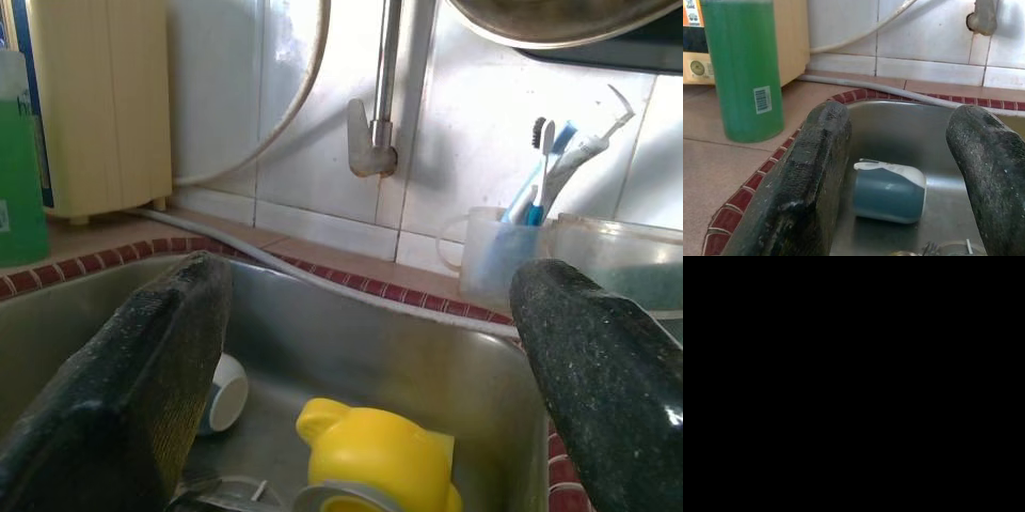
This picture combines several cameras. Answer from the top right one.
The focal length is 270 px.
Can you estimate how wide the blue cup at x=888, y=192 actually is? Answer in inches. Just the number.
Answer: 3.7
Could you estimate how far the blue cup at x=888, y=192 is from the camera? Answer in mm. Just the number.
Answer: 354
